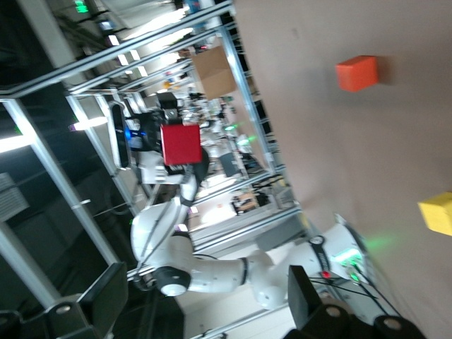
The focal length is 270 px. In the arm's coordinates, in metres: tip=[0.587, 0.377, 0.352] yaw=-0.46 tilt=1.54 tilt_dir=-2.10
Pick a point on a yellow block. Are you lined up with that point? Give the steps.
Yellow block: pixel (436, 207)
Spot straight below the gripper: right of the picture
Error right in the picture ≈ 0.134 m (as if seen from straight overhead; perspective puts the point's pixel left of the landing spot)
Error up in the picture ≈ -0.245 m
Picture right, in the arm's axes = (cos(yaw), sin(yaw)) = (cos(-0.46), sin(-0.46)) = (0.896, -0.444)
Picture up, in the arm's axes = (-sin(yaw), cos(yaw)) = (0.444, 0.896)
Move = error right × picture right + error up × picture up = 0.134 × (0.896, -0.444) + (-0.245) × (0.444, 0.896) = (0.011, -0.279) m
Goal = tip + move = (0.587, 0.377) + (0.011, -0.279) = (0.598, 0.098) m
Distance to move = √(0.011² + (-0.279)²) = 0.279 m
Lined up (within 0.02 m)? 0.279 ≥ 0.02, so no
